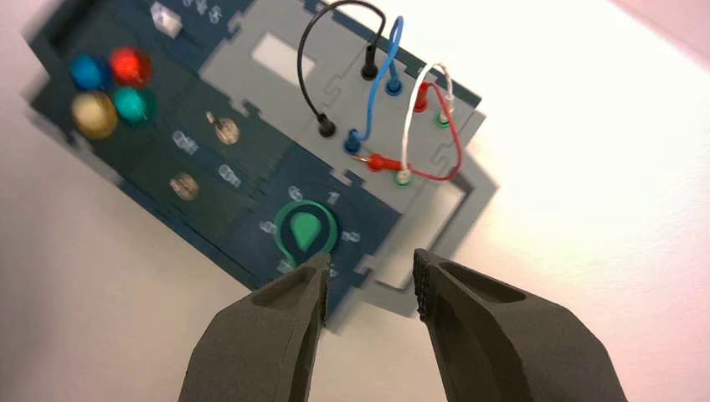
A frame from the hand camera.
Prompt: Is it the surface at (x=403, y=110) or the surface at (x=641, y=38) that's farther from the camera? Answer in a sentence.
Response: I'd go with the surface at (x=641, y=38).

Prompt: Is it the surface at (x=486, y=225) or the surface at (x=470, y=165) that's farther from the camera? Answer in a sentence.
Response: I'd go with the surface at (x=486, y=225).

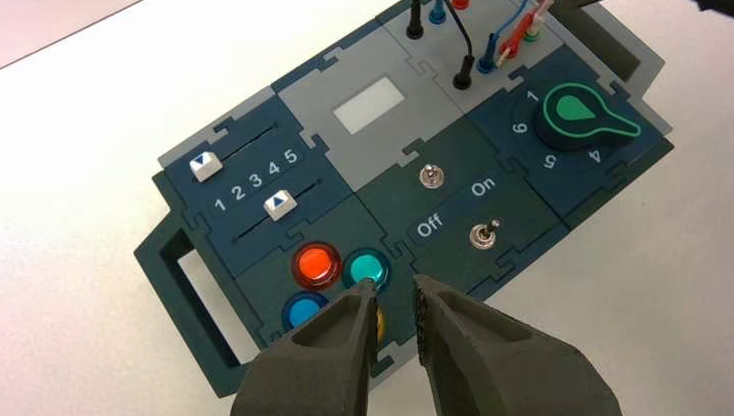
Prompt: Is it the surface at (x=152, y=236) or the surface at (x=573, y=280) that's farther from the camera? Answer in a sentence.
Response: I'd go with the surface at (x=573, y=280).

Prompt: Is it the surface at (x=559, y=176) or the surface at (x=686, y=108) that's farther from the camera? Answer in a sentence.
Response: I'd go with the surface at (x=686, y=108).

